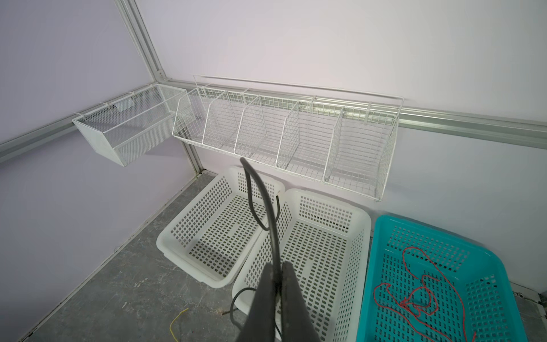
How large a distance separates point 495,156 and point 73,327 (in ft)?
3.455

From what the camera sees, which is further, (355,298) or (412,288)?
(412,288)

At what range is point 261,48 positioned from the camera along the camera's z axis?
0.458 meters

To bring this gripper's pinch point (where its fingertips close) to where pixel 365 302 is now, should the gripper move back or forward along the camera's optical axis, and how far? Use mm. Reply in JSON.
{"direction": "forward", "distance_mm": 303}

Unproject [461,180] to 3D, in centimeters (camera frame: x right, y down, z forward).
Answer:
(41.3, 3.4, 42.9)

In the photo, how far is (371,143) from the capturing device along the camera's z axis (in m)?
0.470

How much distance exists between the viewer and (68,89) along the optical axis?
501 mm

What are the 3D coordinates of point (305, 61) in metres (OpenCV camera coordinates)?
(0.065, -0.215, 0.428)

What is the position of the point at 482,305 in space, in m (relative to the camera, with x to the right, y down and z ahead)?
(0.459, 0.295, 0.427)

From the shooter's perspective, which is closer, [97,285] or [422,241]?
[422,241]

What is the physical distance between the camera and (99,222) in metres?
0.627

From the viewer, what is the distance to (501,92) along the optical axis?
1.033ft

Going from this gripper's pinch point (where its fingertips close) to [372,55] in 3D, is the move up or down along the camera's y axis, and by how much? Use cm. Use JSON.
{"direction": "up", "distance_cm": 24.5}

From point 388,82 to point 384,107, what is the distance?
0.045 m

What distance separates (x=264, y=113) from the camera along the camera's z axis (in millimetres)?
567

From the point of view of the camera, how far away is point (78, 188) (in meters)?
0.561

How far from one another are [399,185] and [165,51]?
792mm

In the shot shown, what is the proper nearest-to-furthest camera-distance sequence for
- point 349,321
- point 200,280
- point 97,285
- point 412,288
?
point 349,321 → point 200,280 → point 412,288 → point 97,285

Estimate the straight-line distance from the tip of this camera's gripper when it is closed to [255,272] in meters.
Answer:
0.460

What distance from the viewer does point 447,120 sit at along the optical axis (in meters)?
0.354

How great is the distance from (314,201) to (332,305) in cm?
25.8

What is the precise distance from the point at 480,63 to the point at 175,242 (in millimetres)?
788

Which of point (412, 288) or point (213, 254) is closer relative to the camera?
point (412, 288)

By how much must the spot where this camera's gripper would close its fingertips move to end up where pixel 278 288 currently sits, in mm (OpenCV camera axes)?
(2, -2, -14)

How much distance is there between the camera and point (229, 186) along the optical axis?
29.91 inches

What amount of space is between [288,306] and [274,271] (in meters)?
0.020

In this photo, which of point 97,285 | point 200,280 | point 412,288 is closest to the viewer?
point 200,280
